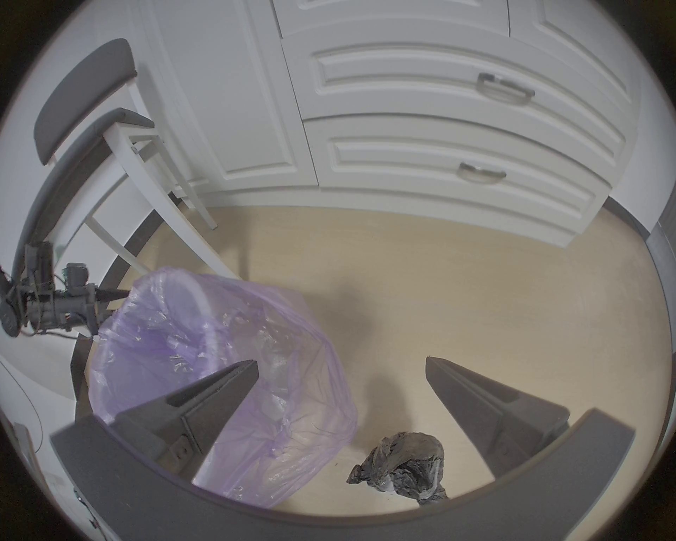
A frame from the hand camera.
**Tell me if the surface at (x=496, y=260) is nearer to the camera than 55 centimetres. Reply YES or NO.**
YES

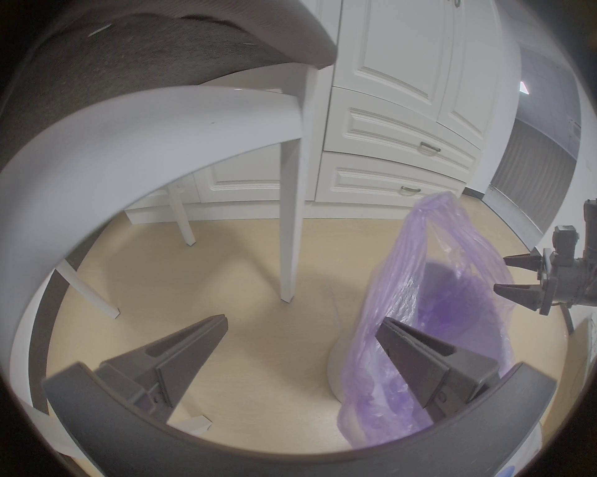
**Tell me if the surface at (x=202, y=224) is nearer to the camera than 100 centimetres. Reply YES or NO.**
YES

